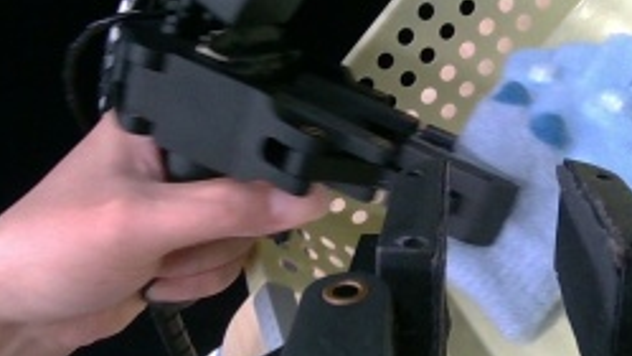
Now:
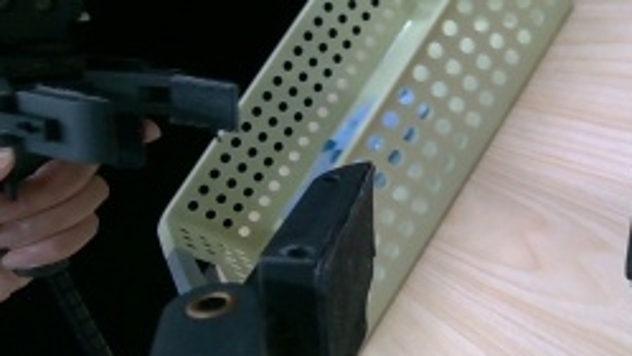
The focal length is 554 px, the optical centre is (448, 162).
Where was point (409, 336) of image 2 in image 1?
out of view
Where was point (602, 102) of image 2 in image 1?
out of view
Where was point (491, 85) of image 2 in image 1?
out of view
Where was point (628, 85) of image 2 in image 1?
out of view
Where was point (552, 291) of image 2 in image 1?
out of view
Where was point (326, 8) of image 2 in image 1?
out of view
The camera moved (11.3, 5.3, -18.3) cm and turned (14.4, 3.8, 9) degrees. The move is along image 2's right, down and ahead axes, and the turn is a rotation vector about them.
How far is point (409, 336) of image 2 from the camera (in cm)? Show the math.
In image 1: out of view, so can't triangulate
Depth by eye ≈ 30.4 cm
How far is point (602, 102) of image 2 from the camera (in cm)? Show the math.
In image 1: out of view, so can't triangulate
Depth by eye ≈ 29.6 cm
